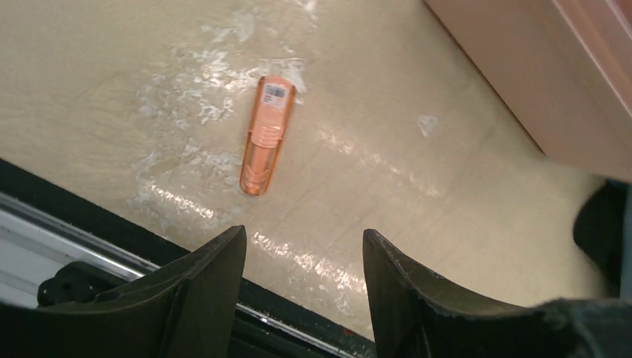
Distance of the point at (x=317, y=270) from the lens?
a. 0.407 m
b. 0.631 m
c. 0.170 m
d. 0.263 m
d
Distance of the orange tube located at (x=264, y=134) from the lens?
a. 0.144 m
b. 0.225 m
b
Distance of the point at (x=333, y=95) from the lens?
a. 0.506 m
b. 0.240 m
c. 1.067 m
b
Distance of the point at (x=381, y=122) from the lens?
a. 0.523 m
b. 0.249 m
b
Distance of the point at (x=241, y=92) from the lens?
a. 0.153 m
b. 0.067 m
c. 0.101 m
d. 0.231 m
d
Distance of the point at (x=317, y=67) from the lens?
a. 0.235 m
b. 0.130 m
a
